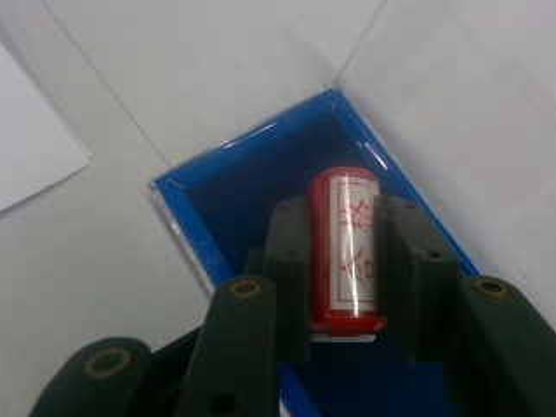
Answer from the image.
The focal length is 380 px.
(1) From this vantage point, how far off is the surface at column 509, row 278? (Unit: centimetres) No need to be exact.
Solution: Roughly 15 centimetres.
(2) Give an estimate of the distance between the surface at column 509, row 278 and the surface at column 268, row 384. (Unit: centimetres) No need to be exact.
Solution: Roughly 14 centimetres.
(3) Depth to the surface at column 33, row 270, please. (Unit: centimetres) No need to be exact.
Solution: Roughly 15 centimetres.
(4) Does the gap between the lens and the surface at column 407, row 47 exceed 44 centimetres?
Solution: No.
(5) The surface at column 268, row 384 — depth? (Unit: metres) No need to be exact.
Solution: Roughly 0.05 metres.
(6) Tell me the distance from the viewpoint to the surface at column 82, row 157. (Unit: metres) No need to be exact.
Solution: Roughly 0.16 metres.
